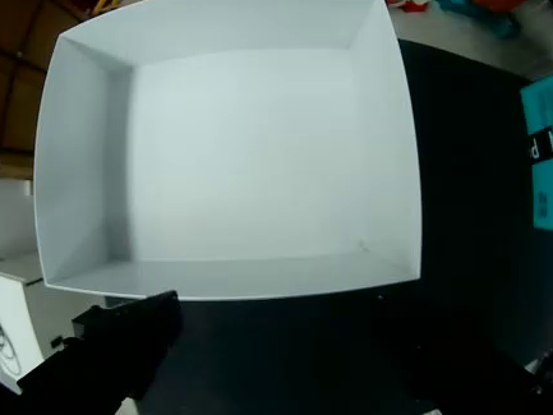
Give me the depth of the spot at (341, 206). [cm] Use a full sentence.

The depth at the spot at (341, 206) is 34.5 centimeters.

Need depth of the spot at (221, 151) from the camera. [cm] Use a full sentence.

Seen from the camera, the spot at (221, 151) lies at a depth of 34.1 centimeters.

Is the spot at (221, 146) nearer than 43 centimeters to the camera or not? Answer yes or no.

Yes.

